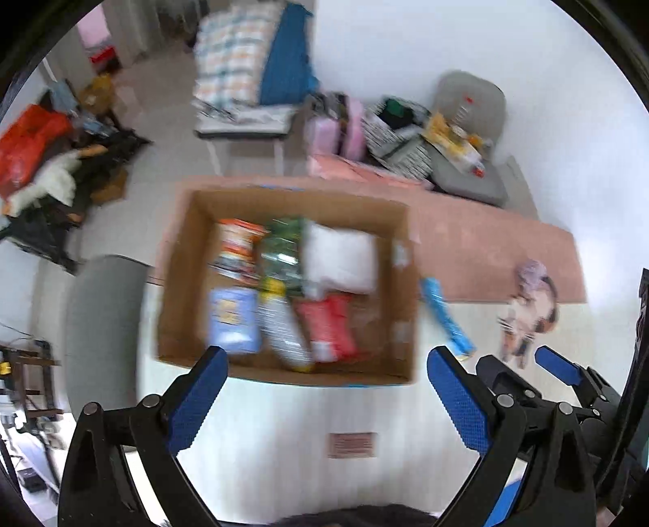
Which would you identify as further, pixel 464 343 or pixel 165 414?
pixel 464 343

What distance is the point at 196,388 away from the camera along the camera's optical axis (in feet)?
0.25

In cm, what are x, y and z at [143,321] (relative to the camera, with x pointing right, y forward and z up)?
(-32.8, 35.7, -10.1)

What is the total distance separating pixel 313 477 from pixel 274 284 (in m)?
0.33

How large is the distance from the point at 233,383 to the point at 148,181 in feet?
5.11

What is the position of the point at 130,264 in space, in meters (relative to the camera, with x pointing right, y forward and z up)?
(-0.372, 0.374, 0.002)

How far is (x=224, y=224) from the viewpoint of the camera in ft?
1.27

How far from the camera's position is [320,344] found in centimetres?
33.8

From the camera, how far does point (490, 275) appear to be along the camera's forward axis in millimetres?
453

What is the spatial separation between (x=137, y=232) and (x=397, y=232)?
144.5 centimetres

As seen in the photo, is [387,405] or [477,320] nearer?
[387,405]

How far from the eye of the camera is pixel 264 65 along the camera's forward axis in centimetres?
74.3

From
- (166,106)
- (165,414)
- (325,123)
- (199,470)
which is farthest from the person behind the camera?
(166,106)

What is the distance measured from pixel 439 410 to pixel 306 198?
16.71 inches

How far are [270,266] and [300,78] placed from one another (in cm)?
86.9

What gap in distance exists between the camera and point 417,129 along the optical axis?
0.96 m

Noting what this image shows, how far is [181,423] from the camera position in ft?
0.20

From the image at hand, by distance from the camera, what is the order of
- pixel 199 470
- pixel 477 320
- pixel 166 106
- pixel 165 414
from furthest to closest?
pixel 166 106 → pixel 477 320 → pixel 199 470 → pixel 165 414

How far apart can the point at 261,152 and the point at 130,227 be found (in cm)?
93.3

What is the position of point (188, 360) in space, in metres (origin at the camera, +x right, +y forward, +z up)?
(-0.197, 0.301, -0.137)

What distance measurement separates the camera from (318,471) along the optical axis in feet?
1.00

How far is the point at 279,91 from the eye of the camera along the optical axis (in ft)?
2.69

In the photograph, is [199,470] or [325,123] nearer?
[199,470]
